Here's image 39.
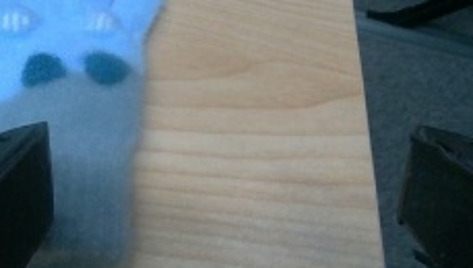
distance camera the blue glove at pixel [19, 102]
12.4 cm
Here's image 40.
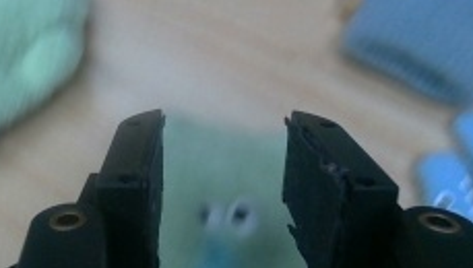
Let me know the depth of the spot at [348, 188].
7.8 cm
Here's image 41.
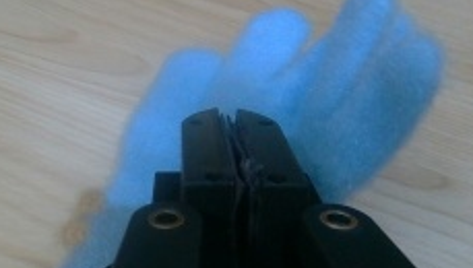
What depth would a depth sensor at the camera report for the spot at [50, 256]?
15.9 cm
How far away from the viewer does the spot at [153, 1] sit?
22.5 cm
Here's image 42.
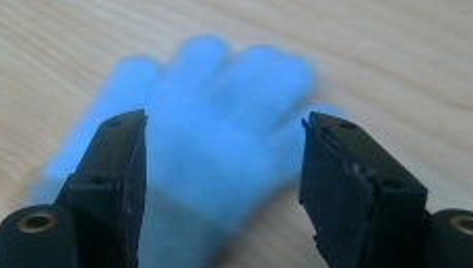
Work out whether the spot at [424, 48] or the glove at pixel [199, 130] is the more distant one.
The spot at [424, 48]
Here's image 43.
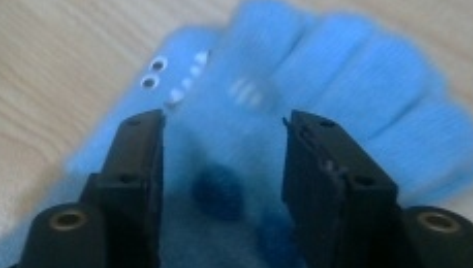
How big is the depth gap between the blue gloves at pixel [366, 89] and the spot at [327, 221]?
5.3 cm
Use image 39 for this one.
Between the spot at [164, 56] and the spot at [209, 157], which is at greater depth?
The spot at [164, 56]
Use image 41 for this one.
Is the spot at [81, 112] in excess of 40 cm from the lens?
No
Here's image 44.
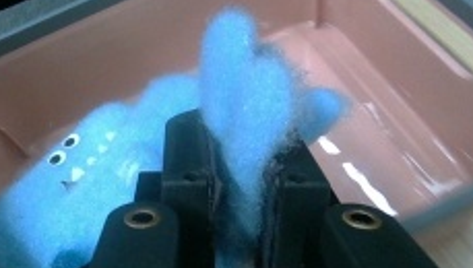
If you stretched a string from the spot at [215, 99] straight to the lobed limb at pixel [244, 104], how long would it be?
0.8 cm
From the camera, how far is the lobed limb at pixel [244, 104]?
9.8 cm
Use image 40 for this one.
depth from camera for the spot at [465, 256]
6.7 cm
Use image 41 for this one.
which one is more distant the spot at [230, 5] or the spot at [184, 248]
The spot at [230, 5]
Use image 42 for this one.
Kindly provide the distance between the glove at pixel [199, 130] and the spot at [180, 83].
2.4 cm
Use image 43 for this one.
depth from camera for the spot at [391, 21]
15.6 cm
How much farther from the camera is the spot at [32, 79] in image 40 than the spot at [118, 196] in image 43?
9.4 cm
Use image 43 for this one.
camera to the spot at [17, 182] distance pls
13.0 cm
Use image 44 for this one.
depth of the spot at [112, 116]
12.2 cm
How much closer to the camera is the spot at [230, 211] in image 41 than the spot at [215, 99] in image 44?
2.1 cm
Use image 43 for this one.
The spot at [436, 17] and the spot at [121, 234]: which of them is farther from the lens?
The spot at [436, 17]
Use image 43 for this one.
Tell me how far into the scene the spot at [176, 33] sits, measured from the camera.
13.9 cm
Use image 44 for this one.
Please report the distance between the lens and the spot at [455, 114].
24.6 cm
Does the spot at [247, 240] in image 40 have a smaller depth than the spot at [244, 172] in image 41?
No
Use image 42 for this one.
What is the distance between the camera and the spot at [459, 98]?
17.0 cm
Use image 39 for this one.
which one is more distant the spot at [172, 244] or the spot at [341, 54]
The spot at [341, 54]
